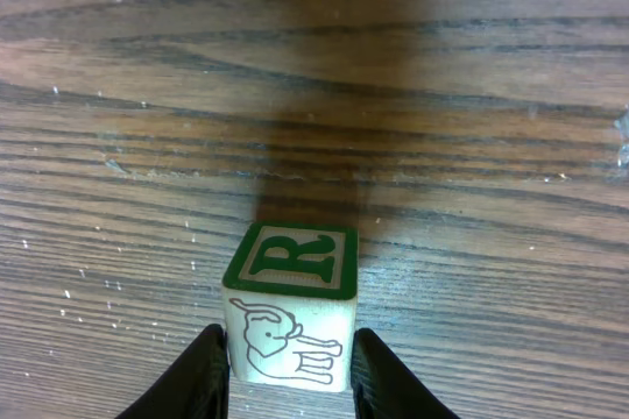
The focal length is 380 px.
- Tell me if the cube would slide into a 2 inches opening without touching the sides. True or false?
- True.
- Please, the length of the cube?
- Approximately 1.6 inches.
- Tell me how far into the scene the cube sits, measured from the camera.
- Approximately 3.4 inches.
